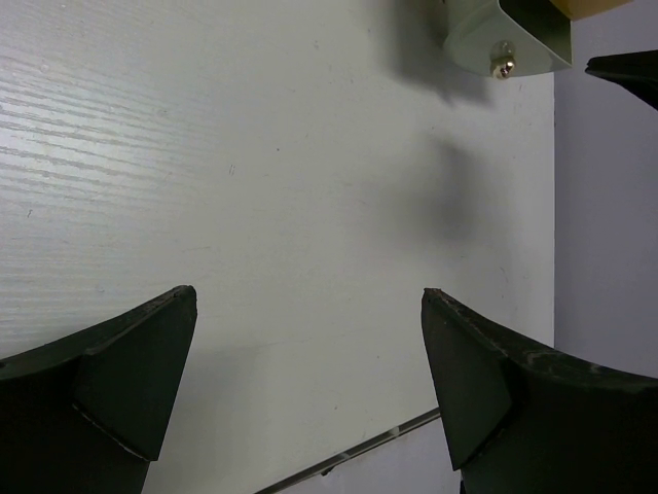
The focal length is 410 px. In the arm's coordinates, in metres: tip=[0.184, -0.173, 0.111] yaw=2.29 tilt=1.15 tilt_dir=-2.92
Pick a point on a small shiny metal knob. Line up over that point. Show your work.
Small shiny metal knob: pixel (504, 66)
Spot straight below the gripper: (176, 287)
Offset right in the image: about 0.282 m
Offset up in the image: about 0.202 m
Image right, in the arm's axes = (cos(yaw), sin(yaw)) = (cos(2.29), sin(2.29)) = (-0.659, 0.752)
Image up, in the arm's axes = (-sin(yaw), cos(yaw)) = (-0.752, -0.659)
Move = offset right * image right + offset up * image up = 0.282 * (-0.659, 0.752) + 0.202 * (-0.752, -0.659) = (-0.338, 0.079) m
New position = tip + move = (0.184, -0.173) + (-0.338, 0.079) = (-0.154, -0.094) m
Distance to move = sqrt((-0.338)^2 + 0.079^2) = 0.347 m
Already lined up (within 0.02 m)? 0.347 >= 0.02, so no
